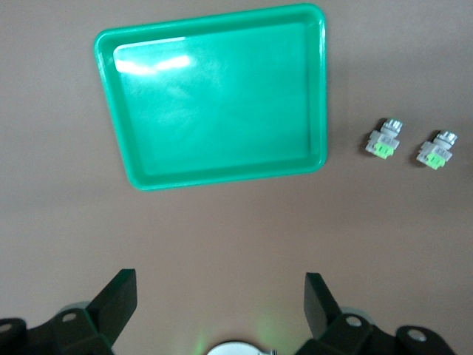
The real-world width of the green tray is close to 34 centimetres.
